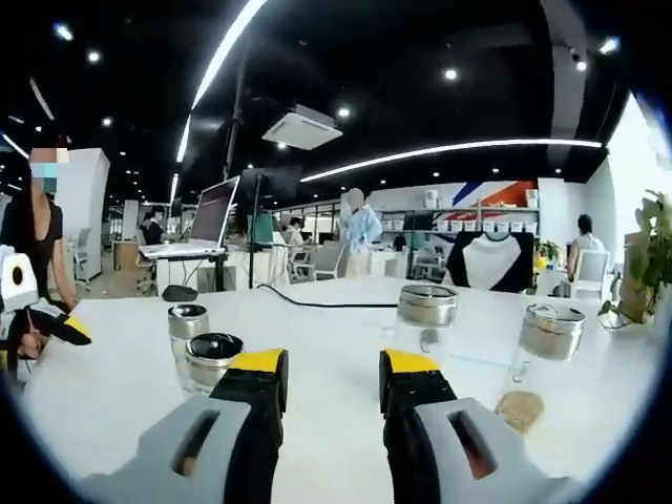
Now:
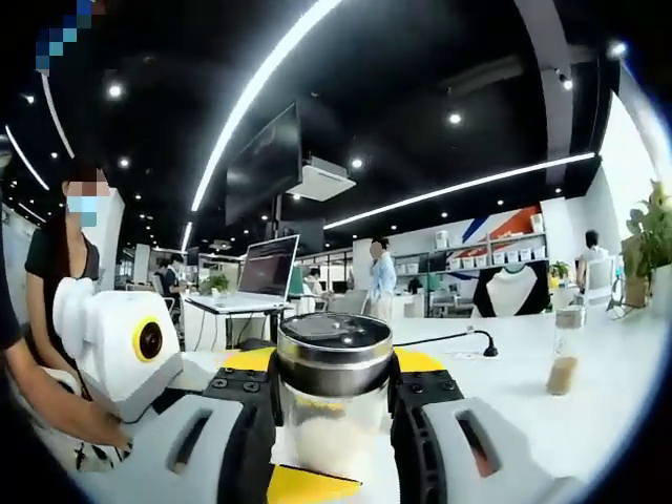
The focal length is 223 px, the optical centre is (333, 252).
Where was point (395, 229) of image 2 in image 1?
[384, 184]
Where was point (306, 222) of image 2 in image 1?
[283, 169]
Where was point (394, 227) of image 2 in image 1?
[383, 181]
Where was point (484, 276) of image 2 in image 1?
[461, 239]
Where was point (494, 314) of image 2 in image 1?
[467, 283]
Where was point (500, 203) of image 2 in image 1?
[495, 171]
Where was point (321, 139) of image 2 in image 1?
[308, 87]
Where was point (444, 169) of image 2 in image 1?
[438, 128]
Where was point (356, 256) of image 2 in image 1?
[343, 208]
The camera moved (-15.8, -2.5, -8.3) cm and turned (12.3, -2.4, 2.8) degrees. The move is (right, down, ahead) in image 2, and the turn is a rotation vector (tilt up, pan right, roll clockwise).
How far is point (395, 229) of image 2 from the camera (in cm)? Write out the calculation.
Same point in image 1: (384, 184)
Lens distortion: small
With the camera's turn undone = (384, 184) rotated by (-12.3, 2.4, -2.8) degrees = (389, 231)
Shift in x = 389 - 395 = -6 px, too small to triangulate
Depth by eye ~ 593.9 cm
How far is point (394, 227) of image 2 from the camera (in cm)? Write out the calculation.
Same point in image 1: (383, 181)
Lens distortion: small
With the camera's turn undone = (383, 181) rotated by (-12.3, 2.4, -2.8) degrees = (388, 228)
Shift in x = 388 - 394 = -6 px, too small to triangulate
Depth by eye ~ 596.6 cm
